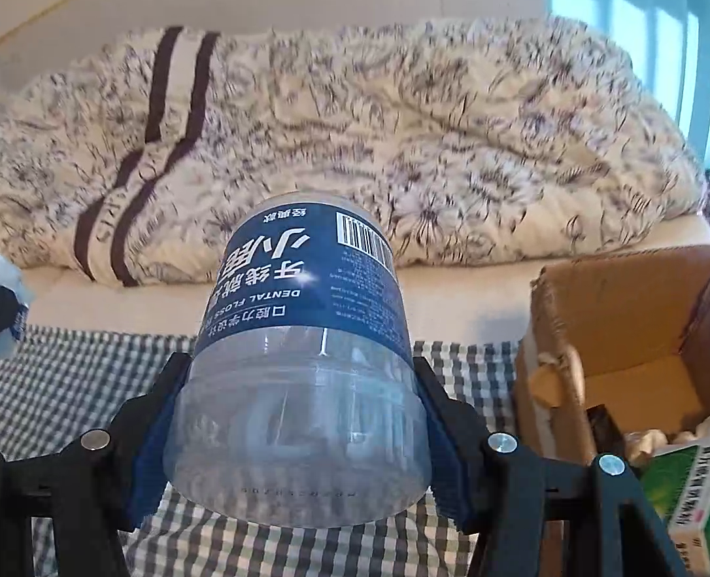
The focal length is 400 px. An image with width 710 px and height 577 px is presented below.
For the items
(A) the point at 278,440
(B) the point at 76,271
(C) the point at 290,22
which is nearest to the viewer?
(A) the point at 278,440

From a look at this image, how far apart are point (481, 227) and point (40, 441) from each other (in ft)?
1.890

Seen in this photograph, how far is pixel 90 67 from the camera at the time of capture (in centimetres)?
68.4

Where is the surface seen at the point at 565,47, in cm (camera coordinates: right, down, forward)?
(39.1, -40.7, 55.0)

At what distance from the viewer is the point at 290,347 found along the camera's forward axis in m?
0.088

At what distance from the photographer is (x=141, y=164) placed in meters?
0.654

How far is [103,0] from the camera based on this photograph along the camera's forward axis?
2.830 feet

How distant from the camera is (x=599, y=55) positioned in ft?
1.826

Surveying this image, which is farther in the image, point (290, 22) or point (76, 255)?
point (290, 22)

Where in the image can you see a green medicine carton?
(705,498)

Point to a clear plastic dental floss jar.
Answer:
[306, 341]

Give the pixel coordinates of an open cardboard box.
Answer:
[692,315]

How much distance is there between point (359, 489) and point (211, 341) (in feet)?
0.164

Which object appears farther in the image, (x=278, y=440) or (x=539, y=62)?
(x=539, y=62)

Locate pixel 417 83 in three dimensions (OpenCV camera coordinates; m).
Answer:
(0.118, -0.350, 0.631)

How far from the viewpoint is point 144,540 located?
26.1cm

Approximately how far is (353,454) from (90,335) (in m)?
0.521

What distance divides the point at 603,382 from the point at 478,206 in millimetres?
254

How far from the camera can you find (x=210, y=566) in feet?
0.824

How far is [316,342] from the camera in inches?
3.53
